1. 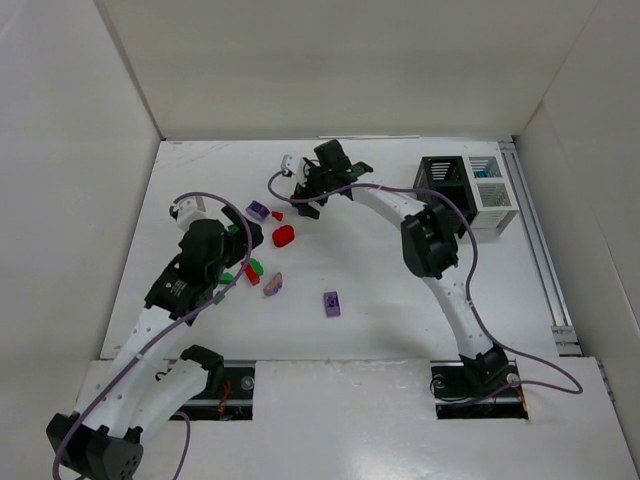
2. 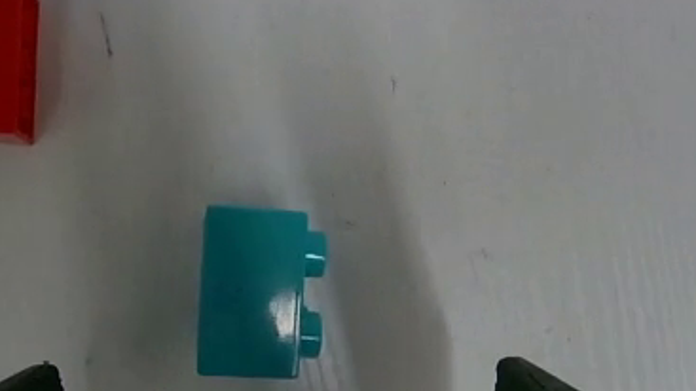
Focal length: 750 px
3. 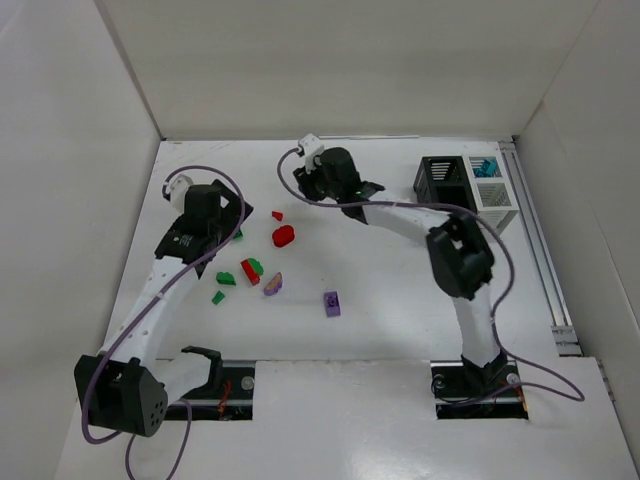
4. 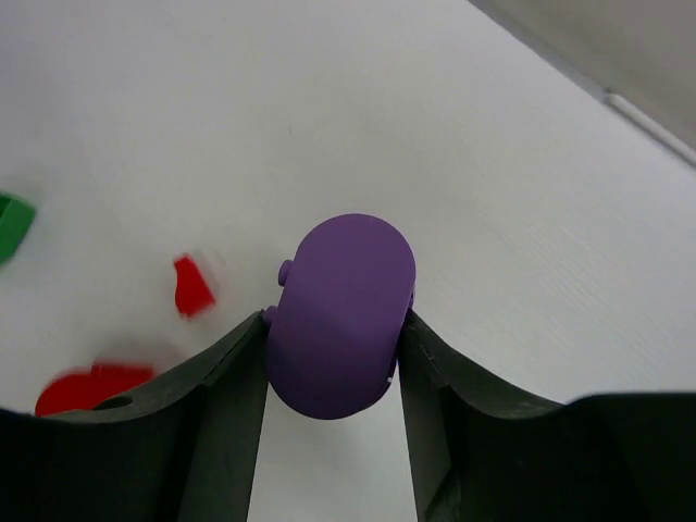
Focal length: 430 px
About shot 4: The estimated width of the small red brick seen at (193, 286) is 1.8 centimetres.
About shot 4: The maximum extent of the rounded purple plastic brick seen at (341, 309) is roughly 6.4 centimetres.
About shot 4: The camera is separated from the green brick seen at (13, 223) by 24.7 centimetres.
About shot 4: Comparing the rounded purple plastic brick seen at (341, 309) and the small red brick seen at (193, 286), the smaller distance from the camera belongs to the rounded purple plastic brick.
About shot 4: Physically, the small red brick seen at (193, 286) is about 3.2 centimetres in length.
